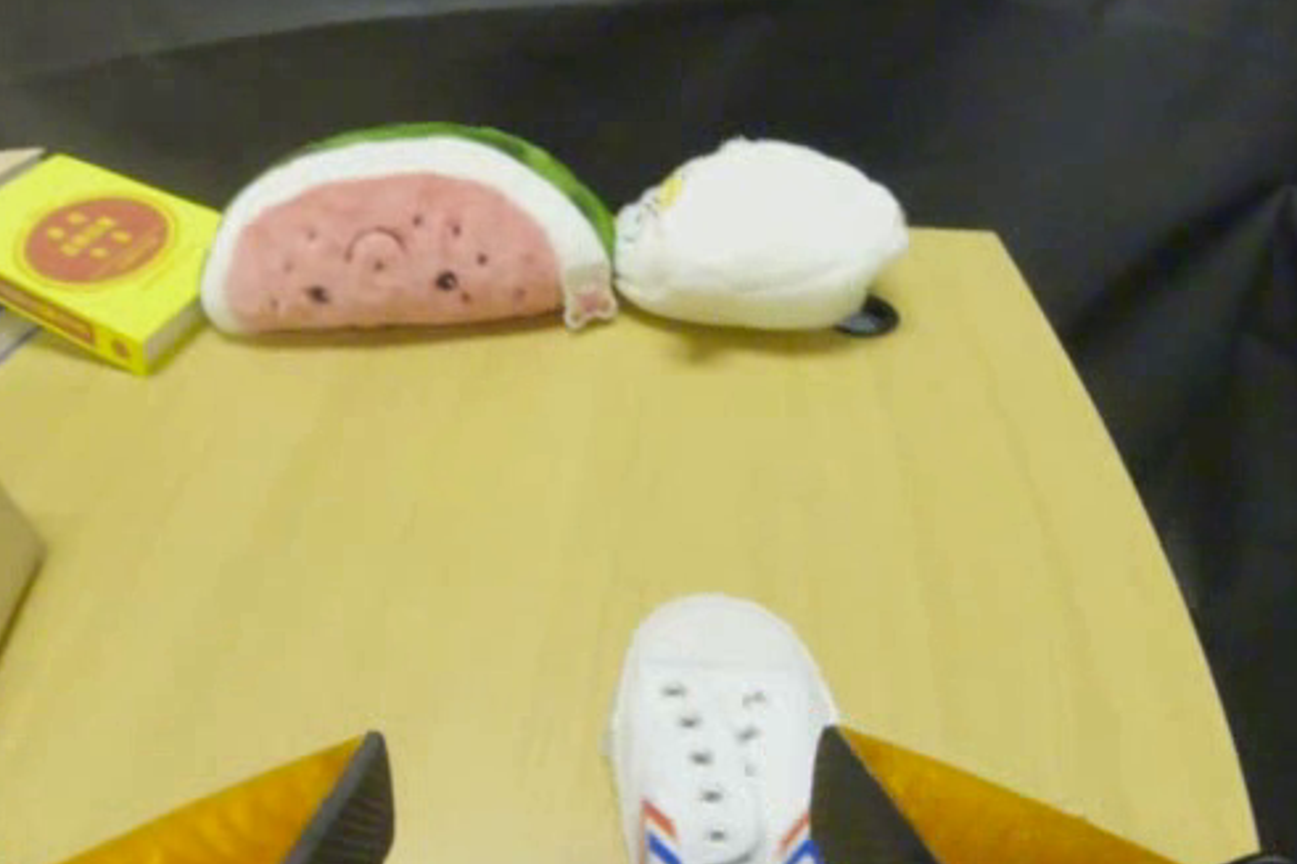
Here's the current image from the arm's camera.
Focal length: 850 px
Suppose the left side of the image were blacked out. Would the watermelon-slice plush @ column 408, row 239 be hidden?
yes

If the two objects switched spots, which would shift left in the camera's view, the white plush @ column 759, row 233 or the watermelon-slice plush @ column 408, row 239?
the white plush

